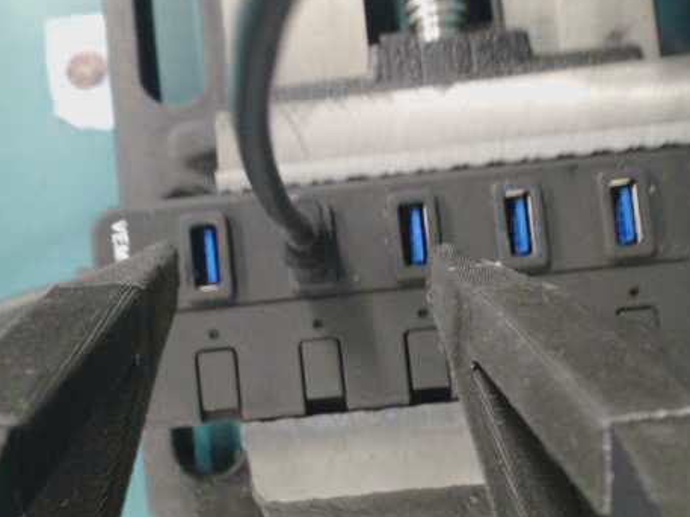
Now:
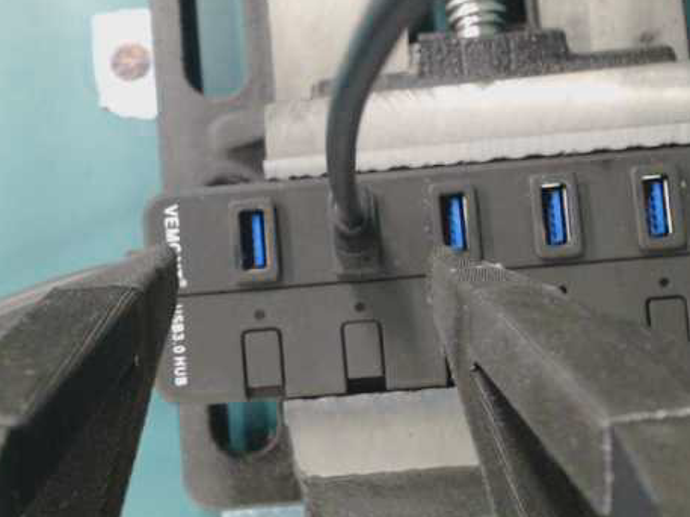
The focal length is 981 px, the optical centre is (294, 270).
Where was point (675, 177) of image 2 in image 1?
[644, 182]
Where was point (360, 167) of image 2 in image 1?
[315, 177]
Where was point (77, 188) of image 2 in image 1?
[33, 201]
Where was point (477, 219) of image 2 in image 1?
[439, 231]
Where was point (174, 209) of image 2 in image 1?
[122, 225]
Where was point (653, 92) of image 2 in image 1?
[619, 94]
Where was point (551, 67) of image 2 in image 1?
[514, 68]
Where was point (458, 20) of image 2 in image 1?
[418, 20]
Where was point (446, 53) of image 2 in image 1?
[404, 55]
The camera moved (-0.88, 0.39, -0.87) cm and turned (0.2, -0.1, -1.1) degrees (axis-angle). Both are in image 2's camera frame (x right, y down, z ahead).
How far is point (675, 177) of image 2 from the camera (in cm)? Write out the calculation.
In image 1: (644, 182)
Lens distortion: small
Corrected for the turn = (644, 182) rotated by (-0.2, 0.1, 1.1) degrees = (647, 192)
Shift in x = 647 − 675 = -28 px
Pixels from centre = 647 − 294 = 353 px
Depth = (focal length × move right − pixels from centre × move ahead) / shift = (981 × (-0.88) − 353 × (-0.87)) / (-28) = (-863.28 − (-307.11)) / (-28) = -556.17 / (-28) = 19.9 cm
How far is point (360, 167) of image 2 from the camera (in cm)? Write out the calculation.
In image 1: (315, 177)
Lens distortion: small
Corrected for the turn = (315, 177) rotated by (-0.2, 0.1, 1.1) degrees = (318, 181)
Shift in x = 318 − 360 = -42 px
Pixels from centre = 318 − 294 = 24 px
Depth = (focal length × move right − pixels from centre × move ahead) / shift = (981 × (-0.88) − 24 × (-0.87)) / (-42) = (-863.28 − (-20.88)) / (-42) = -842.4 / (-42) = 20.1 cm
